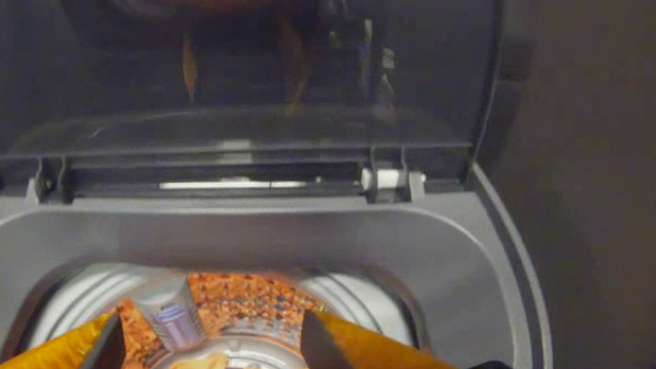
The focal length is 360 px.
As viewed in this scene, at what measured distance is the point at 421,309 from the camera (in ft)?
0.733

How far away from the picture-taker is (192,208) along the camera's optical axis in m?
0.191

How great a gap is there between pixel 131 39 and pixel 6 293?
0.210 meters

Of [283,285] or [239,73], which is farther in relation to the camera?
[283,285]

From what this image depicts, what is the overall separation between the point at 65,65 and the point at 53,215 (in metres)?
0.110

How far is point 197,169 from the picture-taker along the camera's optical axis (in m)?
0.204

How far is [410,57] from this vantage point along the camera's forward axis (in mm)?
191

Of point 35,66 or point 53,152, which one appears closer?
point 35,66

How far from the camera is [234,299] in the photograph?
228mm

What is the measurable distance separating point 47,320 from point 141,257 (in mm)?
97

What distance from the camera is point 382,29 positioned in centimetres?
17.7

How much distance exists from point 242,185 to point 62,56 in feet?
0.450

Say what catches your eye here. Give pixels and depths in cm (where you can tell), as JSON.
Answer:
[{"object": "small white cylinder", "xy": [171, 312]}, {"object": "grey top-loading washing machine", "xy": [223, 235], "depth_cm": 20.7}, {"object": "lid hinge", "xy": [394, 181], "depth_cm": 21.9}, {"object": "metal drum", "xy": [75, 302], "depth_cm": 20.3}]

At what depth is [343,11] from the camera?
0.163 meters

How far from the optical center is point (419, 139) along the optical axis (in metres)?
0.228

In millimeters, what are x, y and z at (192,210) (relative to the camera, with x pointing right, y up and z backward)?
(-75, -17, -191)

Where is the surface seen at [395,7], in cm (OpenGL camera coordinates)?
(4.3, 10.5, -16.9)
